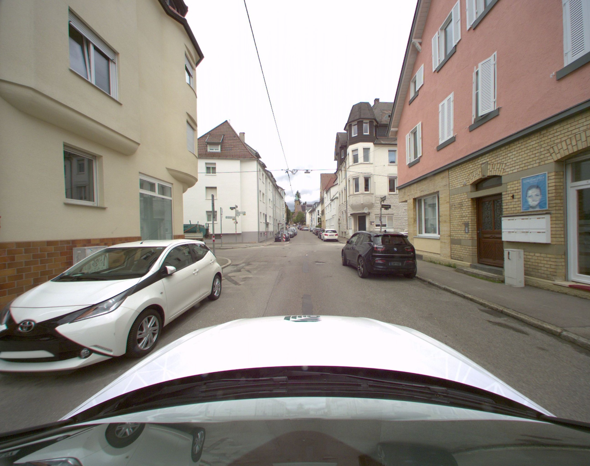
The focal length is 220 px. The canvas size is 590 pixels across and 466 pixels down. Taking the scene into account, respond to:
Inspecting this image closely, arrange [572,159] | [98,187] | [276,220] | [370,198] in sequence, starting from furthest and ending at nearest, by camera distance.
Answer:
1. [276,220]
2. [370,198]
3. [98,187]
4. [572,159]

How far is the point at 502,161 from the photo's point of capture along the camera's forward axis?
6.33 metres

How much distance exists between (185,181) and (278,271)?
6261 millimetres

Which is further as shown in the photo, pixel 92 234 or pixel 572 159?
pixel 92 234

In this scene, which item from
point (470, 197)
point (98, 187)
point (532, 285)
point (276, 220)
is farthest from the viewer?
point (276, 220)

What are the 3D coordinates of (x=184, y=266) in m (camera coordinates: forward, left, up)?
(3.87, 2.01, -0.61)

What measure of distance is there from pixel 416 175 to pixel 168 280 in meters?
11.6

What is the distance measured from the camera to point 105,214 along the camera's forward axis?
6320mm

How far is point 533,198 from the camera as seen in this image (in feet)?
18.0

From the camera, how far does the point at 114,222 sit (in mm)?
6570

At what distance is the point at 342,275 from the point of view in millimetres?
7538

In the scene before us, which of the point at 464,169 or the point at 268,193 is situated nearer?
the point at 464,169

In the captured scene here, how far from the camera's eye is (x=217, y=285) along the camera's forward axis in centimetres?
531

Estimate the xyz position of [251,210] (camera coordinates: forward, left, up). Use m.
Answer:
(26.49, 5.72, 2.53)

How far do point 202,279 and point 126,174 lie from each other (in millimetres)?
5254

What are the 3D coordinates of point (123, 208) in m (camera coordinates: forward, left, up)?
(6.97, 5.53, 0.73)

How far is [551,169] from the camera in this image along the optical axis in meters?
5.10

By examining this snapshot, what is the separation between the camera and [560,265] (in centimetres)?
508

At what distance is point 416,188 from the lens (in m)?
11.1

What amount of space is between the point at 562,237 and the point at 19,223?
1162cm

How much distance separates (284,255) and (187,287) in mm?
10090

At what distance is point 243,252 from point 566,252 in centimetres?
1534
